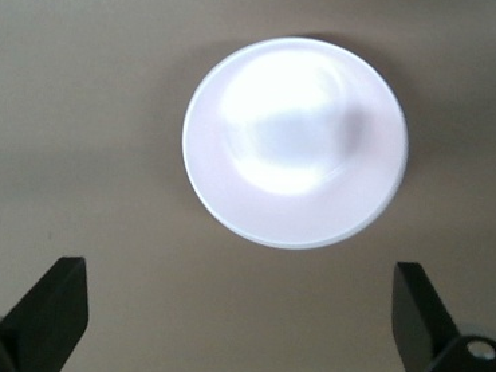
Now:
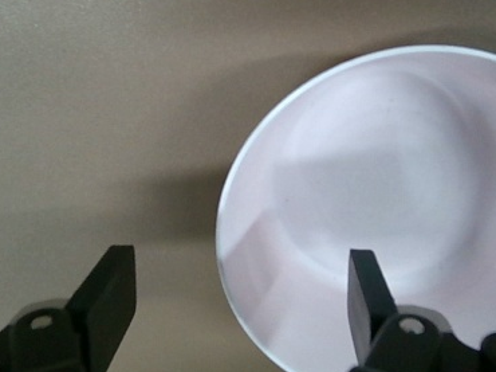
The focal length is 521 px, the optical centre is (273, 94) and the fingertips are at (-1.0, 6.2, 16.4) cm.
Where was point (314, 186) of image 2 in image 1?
[248, 122]
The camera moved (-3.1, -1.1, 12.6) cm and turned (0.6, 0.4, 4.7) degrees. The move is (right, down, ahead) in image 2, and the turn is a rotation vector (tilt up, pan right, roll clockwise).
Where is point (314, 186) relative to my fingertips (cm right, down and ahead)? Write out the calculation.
Same point in image 1: (248, 122)
Lens distortion: small
With the camera's turn undone = (248, 122) rotated by (-0.6, -0.4, -4.7) degrees = (247, 130)
Disparity in x = 247 − 314 = -67 px
Pixels from centre = 247 − 273 = -26 px
Depth = (focal length × move right − pixels from centre × move ahead) ÷ disparity = (521 × (-3.1) − (-26) × 12.6) ÷ (-67) = (-1615.1 − (-327.6)) ÷ (-67) = -1287.5 ÷ (-67) = 19.2 cm
Right of the camera = (x − centre x) × depth ÷ focal length = (314 − 273) × 19.2 ÷ 521 = 1.5 cm
Down from the camera = (y − centre y) × depth ÷ focal length = (186 − 94) × 19.2 ÷ 521 = 3.4 cm
From the fingertips = (right, down, depth) − fingertips = (1.5, 3.4, 19.2) − (-1.0, 6.2, 16.4) = (2.5, -2.8, 2.8) cm
Between the fingers? no
